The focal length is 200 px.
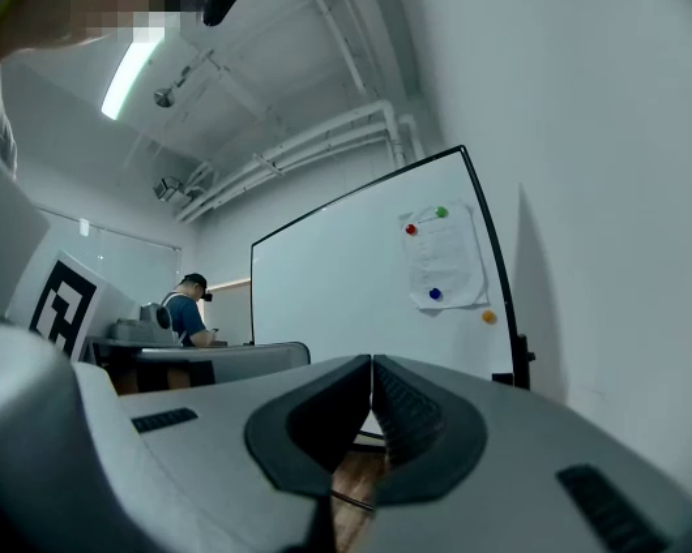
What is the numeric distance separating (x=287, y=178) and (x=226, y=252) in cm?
128.8

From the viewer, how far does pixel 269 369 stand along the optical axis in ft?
0.423

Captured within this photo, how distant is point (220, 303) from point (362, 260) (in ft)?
8.494

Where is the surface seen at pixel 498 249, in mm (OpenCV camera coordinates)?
(380, -63, 407)

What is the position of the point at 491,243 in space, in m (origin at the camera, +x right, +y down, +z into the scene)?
(0.368, -0.081, 0.417)

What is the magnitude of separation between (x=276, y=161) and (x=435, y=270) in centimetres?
203.0

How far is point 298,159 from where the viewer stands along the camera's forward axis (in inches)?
69.90

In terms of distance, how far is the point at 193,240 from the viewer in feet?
9.126

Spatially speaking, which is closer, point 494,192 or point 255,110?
point 494,192

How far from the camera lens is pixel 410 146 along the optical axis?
1.516m

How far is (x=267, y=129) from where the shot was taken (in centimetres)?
205.7

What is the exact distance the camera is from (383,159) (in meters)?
1.584

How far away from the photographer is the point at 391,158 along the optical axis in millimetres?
1540

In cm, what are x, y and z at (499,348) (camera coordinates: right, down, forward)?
(37.0, 18.7, 38.9)

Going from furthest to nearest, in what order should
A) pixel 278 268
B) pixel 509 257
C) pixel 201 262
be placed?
pixel 201 262 > pixel 278 268 > pixel 509 257

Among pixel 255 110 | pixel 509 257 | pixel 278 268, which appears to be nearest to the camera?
pixel 509 257

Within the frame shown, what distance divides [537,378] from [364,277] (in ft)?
2.425

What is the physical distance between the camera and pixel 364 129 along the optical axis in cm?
147.3

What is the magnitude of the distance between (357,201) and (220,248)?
260.9 centimetres

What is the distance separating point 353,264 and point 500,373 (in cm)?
54.1

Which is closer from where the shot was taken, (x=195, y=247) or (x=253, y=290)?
(x=253, y=290)

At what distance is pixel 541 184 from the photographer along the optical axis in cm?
35.0

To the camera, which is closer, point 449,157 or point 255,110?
point 449,157
